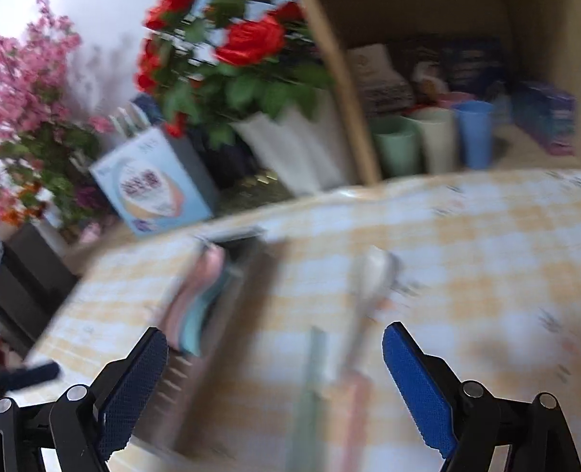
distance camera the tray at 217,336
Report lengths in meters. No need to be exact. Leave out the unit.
0.26
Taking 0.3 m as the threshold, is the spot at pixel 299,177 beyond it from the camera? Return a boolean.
True
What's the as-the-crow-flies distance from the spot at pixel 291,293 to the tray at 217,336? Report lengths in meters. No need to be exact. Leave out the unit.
0.10
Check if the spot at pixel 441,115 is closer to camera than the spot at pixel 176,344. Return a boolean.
False
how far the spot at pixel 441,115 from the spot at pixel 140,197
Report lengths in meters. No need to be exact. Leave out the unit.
0.65
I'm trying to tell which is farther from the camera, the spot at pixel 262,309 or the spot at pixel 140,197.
spot at pixel 140,197
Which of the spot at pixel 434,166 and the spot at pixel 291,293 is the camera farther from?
spot at pixel 434,166
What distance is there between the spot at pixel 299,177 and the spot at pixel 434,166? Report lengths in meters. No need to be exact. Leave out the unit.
0.21
